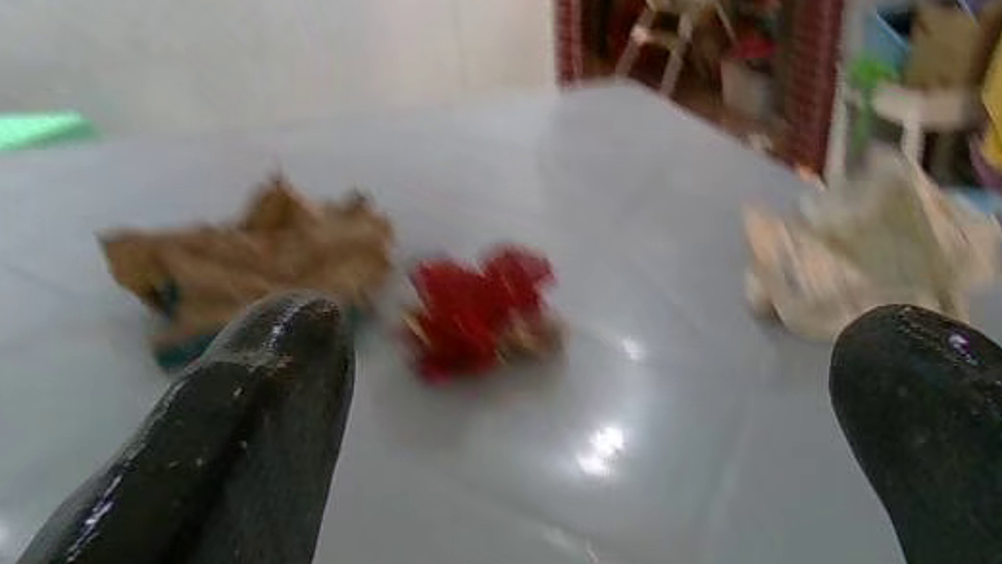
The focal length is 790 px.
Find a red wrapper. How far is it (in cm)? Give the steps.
Position in the image: (477, 308)
Endpoints: (403, 327), (545, 301)
Apparent size = sqrt((545 - 403)^2 + (327 - 301)^2) = 144 px
Physical size ≈ 6.6 cm
Distance = focal length * physical size / apparent size = 790 * 6.6 / 144 = 36.2 cm
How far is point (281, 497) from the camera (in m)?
0.075
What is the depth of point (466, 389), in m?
0.331
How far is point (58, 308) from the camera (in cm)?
41.6
